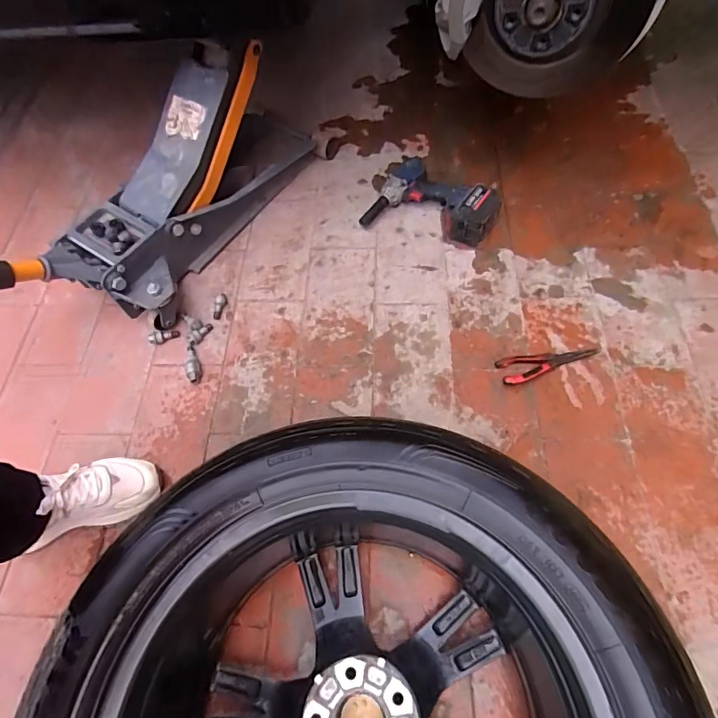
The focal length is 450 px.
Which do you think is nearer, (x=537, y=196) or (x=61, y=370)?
(x=61, y=370)

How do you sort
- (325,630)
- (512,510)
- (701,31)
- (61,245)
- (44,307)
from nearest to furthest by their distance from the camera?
1. (512,510)
2. (325,630)
3. (61,245)
4. (44,307)
5. (701,31)

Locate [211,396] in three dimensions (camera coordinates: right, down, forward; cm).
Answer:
(-29.2, 7.5, 89.7)

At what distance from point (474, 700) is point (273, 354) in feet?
2.196

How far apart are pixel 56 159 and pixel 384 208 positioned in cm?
99.0

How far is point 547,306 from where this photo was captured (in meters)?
0.956

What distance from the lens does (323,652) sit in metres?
0.624

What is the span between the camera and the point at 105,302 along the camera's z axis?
1.013 metres

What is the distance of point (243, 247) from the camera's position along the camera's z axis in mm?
1086

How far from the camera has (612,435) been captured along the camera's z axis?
0.821 m

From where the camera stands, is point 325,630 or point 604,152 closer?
point 325,630

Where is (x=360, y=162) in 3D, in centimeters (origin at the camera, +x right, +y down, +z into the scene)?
(0.4, -52.2, 120.0)

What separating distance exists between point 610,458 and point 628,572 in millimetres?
327

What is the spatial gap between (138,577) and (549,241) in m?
1.007

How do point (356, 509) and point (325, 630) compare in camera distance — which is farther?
point (325, 630)

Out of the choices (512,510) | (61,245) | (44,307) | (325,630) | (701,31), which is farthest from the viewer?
(701,31)

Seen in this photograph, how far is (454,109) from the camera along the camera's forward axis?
1376mm

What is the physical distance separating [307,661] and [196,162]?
3.027 ft

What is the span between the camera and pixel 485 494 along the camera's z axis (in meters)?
0.537

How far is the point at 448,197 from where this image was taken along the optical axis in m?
1.042

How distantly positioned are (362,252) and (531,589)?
30.19 inches

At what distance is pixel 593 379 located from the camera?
87.2cm

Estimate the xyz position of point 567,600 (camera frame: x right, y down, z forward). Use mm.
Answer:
(222, 258, 483)
